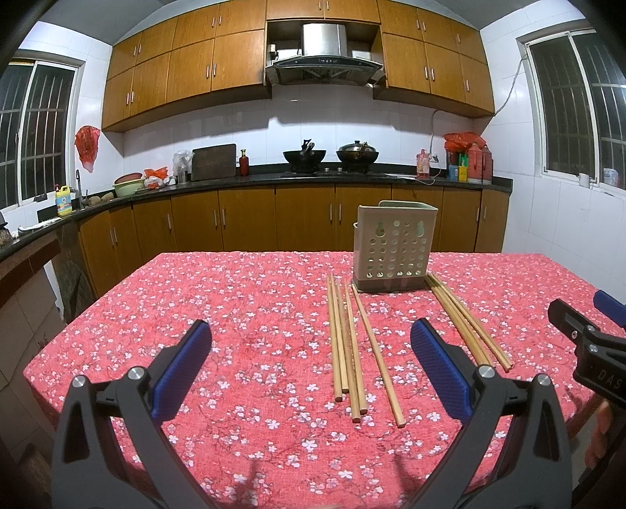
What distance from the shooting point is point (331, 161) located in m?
1.94

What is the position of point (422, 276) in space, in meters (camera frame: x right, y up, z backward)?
(0.196, -0.037, -0.394)

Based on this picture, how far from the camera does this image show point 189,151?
1.80 metres

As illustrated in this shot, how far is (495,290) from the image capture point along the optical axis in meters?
0.37

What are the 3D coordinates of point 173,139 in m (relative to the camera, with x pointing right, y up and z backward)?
(-1.304, 1.092, -1.803)

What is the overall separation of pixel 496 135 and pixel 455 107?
1.550 ft

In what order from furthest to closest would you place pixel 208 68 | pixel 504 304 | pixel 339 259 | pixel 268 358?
pixel 208 68 → pixel 339 259 → pixel 504 304 → pixel 268 358

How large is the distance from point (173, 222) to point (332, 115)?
1547 millimetres

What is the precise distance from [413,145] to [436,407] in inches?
88.04

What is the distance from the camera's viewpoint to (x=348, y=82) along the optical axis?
5.405ft

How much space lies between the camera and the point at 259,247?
159.8cm

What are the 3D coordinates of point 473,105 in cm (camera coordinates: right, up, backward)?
(140.1, 129.8, -142.9)

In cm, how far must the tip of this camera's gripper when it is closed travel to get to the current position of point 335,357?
14.5

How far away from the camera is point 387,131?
6.124ft

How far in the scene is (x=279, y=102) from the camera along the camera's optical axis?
5.776 ft

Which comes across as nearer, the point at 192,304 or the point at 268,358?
the point at 268,358

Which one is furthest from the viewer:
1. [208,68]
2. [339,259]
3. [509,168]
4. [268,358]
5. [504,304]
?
[509,168]

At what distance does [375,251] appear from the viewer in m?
0.37

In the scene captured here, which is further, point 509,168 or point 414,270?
point 509,168

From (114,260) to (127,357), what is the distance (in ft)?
5.05

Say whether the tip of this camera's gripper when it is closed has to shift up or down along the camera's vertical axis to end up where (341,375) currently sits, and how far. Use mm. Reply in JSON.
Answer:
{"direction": "down", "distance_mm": 88}

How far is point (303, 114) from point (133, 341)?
80.68 inches

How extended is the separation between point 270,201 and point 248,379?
1374mm

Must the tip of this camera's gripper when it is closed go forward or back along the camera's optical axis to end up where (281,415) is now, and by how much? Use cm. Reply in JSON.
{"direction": "forward", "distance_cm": 5.1}

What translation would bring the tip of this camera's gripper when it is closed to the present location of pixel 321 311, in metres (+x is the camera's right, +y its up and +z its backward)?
(0.013, -0.047, -0.216)

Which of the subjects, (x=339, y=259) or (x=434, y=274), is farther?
(x=339, y=259)

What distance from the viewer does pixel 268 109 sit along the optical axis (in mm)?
1777
